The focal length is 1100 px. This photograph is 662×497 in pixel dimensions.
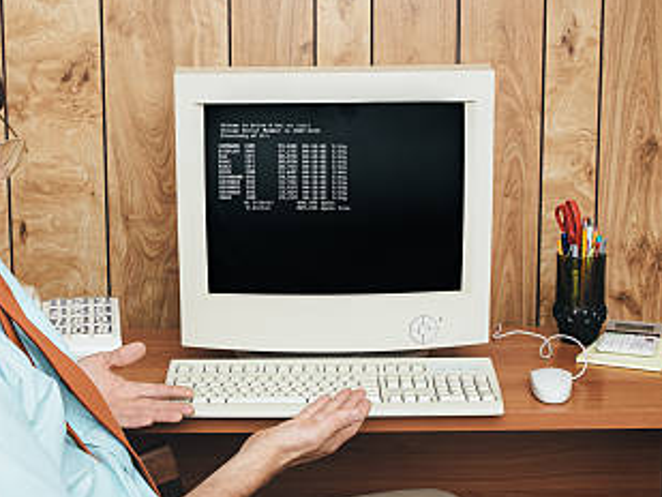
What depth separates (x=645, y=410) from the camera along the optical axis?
1.77m

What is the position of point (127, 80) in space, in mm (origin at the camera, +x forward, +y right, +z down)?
(2166, -404, -334)

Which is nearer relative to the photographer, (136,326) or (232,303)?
(232,303)

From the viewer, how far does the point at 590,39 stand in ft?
7.19

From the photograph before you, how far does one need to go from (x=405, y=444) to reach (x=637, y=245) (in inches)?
24.2

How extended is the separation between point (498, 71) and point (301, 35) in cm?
39

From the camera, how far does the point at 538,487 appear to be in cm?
227

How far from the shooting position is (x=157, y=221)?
2224mm

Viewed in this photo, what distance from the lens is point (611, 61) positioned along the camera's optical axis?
220 cm

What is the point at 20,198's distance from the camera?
220 cm

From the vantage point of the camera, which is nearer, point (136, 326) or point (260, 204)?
point (260, 204)

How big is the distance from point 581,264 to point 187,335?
72cm

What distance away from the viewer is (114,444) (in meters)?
1.54

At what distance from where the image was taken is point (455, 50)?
2180 mm

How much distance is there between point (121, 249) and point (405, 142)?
68cm

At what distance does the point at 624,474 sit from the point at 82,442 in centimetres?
124

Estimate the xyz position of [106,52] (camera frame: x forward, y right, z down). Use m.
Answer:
(2.15, -0.45, -0.39)

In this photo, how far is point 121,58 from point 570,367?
1035 mm

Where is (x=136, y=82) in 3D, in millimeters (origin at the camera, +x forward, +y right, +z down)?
(2167, -387, -330)

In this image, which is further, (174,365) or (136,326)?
(136,326)

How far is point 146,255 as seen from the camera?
87.9 inches
